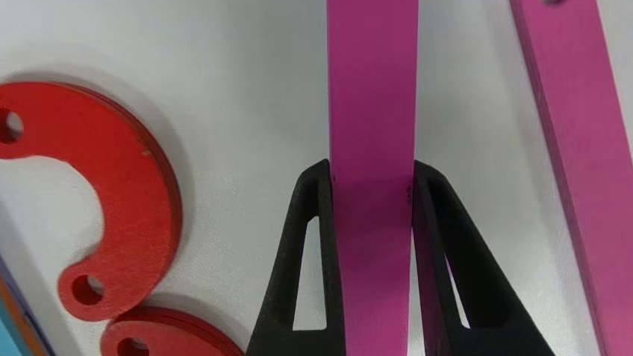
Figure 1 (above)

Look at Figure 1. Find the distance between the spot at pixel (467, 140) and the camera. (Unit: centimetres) 13.2cm
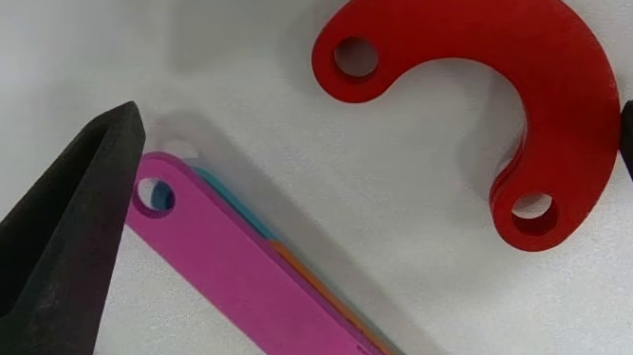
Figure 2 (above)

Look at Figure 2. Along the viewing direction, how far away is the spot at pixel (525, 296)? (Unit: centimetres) 14.9cm
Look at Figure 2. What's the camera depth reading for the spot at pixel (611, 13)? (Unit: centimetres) 12.2cm
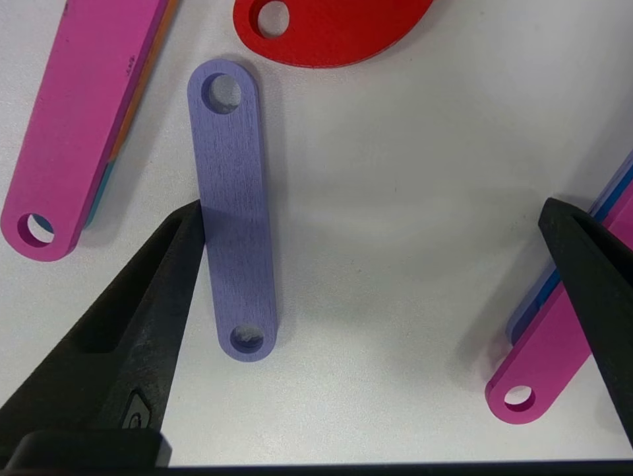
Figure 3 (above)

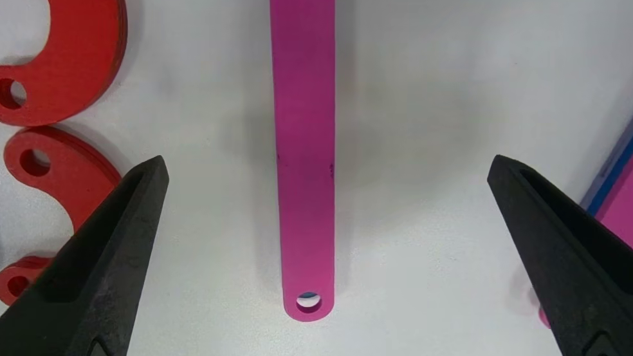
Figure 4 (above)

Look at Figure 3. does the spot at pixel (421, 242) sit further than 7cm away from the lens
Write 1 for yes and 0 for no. 1
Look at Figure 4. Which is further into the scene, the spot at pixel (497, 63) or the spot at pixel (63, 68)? the spot at pixel (497, 63)
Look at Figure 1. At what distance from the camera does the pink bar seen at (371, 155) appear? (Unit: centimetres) 11.3cm
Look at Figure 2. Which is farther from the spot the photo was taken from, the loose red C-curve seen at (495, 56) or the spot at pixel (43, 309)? the loose red C-curve seen at (495, 56)
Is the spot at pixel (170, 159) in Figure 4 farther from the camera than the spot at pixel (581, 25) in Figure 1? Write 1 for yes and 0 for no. 1
